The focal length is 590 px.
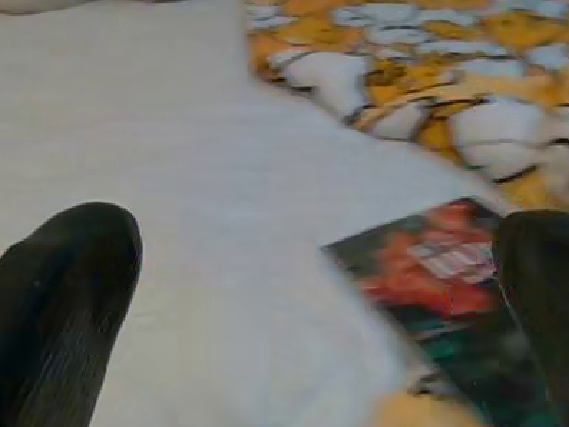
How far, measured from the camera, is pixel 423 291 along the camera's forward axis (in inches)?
15.45

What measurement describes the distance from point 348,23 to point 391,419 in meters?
0.74

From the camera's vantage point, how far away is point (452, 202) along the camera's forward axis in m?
0.48

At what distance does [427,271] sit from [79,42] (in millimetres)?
733

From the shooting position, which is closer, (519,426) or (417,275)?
(519,426)

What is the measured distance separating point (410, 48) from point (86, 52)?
48.9cm

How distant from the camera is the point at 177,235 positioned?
480 millimetres

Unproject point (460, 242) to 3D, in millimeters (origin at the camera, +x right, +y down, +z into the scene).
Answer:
(130, 21, 432)

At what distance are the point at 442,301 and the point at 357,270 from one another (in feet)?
0.21

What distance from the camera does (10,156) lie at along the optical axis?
605 mm

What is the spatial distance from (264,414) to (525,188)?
0.982ft

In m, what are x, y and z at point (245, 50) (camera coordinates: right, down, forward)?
(-0.057, -0.243, 0.852)

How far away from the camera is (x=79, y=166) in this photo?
1.912 feet

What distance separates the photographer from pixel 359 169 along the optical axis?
0.56m

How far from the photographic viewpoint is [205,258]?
0.45 m

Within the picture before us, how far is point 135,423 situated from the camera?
0.34 meters

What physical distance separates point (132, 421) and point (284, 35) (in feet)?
2.22

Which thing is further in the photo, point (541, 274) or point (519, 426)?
point (519, 426)

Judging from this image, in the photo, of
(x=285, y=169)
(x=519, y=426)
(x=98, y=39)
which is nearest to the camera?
(x=519, y=426)

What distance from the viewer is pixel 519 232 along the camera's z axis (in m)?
0.10

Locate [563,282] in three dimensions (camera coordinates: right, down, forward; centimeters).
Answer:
(4.0, 1.0, 8.4)

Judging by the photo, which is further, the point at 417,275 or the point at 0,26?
the point at 0,26

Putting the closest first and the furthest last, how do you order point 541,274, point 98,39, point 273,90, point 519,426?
point 541,274, point 519,426, point 273,90, point 98,39
